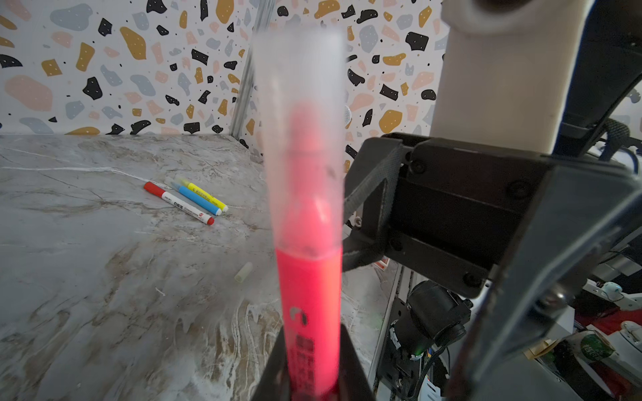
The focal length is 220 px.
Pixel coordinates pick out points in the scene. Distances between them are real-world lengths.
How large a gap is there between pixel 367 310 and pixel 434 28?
2.095 ft

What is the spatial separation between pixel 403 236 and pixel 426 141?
0.165ft

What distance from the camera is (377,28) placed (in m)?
0.589

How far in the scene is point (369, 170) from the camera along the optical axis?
0.107 m

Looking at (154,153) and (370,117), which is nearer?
(154,153)

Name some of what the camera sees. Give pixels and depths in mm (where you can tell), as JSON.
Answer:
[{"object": "small pale cap", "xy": [243, 272], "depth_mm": 392}, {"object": "clear frosted pen cap", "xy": [300, 104]}]

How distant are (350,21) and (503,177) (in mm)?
687

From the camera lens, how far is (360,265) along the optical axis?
0.424ft

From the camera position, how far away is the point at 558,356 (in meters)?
0.636

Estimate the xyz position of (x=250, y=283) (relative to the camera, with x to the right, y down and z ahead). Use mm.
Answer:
(-116, 122, 389)

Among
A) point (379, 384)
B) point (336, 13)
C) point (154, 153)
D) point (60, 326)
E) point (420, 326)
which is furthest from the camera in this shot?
point (336, 13)

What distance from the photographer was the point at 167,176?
483 mm

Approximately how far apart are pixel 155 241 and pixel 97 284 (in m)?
0.092

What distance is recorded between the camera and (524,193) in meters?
0.090

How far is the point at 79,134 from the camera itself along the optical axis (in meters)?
0.501

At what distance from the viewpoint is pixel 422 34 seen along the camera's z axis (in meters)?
0.560

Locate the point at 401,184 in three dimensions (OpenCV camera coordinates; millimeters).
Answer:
(47, -12, 126)

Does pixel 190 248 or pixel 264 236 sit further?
pixel 264 236
